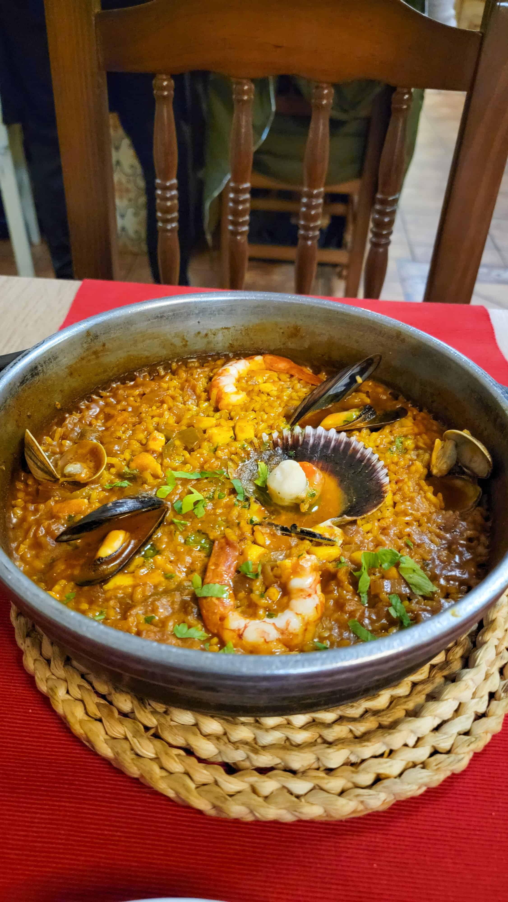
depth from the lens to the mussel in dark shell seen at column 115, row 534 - 45.3 cm
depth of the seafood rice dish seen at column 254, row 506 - 48.4 cm
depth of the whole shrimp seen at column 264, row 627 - 40.5 cm
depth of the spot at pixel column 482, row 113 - 69.0 cm
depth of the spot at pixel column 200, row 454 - 51.5 cm
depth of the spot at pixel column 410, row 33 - 67.7 cm
